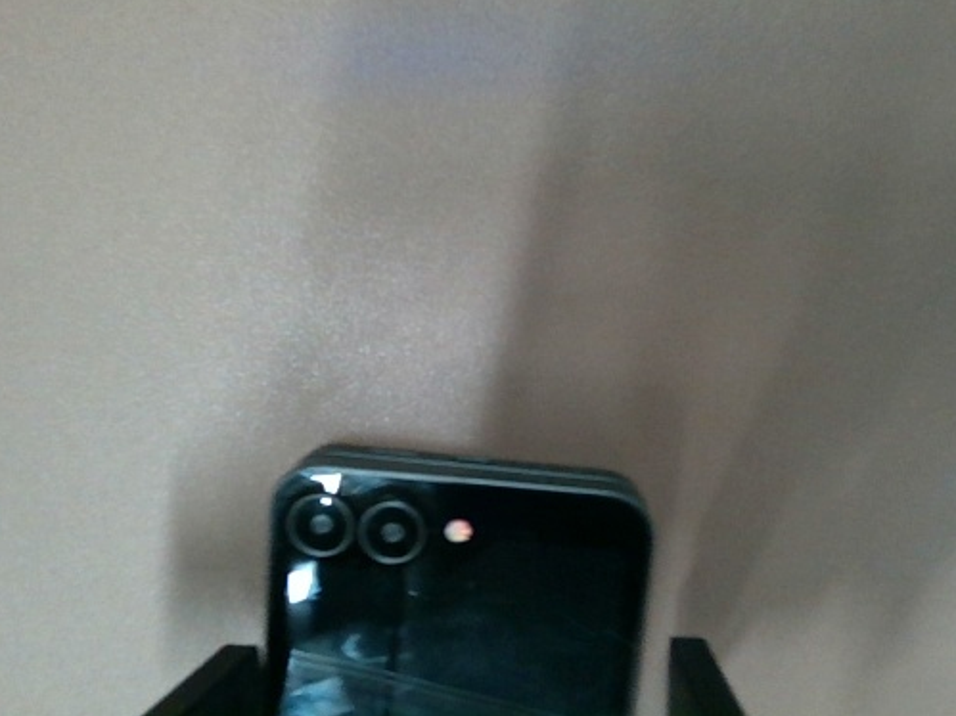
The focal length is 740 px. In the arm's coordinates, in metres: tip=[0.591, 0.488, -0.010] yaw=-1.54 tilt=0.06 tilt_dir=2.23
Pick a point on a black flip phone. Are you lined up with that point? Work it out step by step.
Black flip phone: pixel (458, 596)
Where the gripper would land: (471, 659)
Error right in the image ~ 0.000 m
Error up in the image ~ 0.024 m
Image right, in the arm's axes = (cos(yaw), sin(yaw)) = (cos(-1.54), sin(-1.54)) = (0.031, -1.000)
Image up, in the arm's axes = (-sin(yaw), cos(yaw)) = (1.000, 0.031)
Move = error right * image right + error up * image up = 0.000 * (0.031, -1.000) + 0.024 * (1.000, 0.031) = (0.024, 0.001) m
Goal = tip + move = (0.591, 0.488) + (0.024, 0.001) = (0.615, 0.489) m
Distance to move = sqrt(0.024**2 + 0.001**2) = 0.024 m
Lined up (within 0.02 m)? 0.024 >= 0.02, so no
